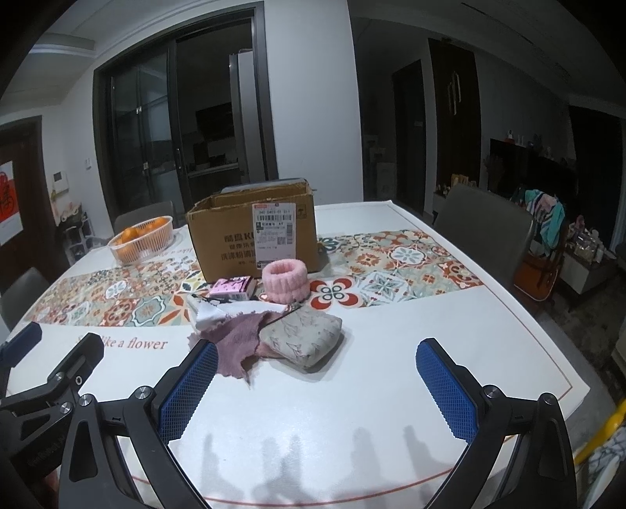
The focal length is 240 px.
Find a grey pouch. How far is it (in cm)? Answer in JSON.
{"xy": [303, 339], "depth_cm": 27.0}
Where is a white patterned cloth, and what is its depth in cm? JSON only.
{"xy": [211, 311], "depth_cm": 30.9}
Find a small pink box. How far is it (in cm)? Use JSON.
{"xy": [232, 288], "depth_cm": 38.7}
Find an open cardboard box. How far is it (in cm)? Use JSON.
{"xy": [250, 231], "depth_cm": 40.9}
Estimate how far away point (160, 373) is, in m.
0.265
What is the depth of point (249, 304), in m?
0.356
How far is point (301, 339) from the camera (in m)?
0.271
